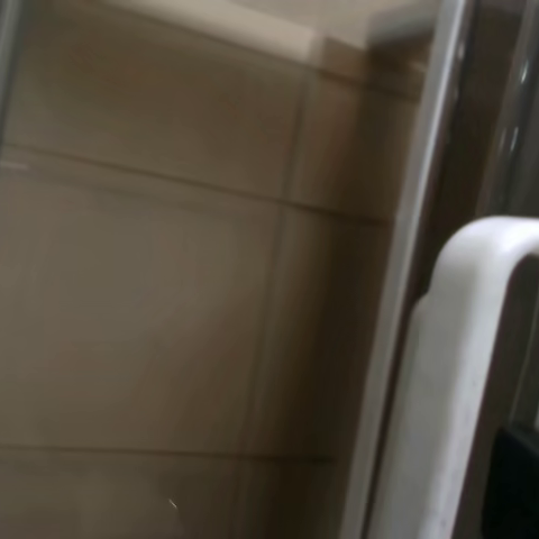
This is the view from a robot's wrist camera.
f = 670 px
fingertips to the white loop handle at pixel (468, 371) under 58 mm? Answer yes or no. -> No.
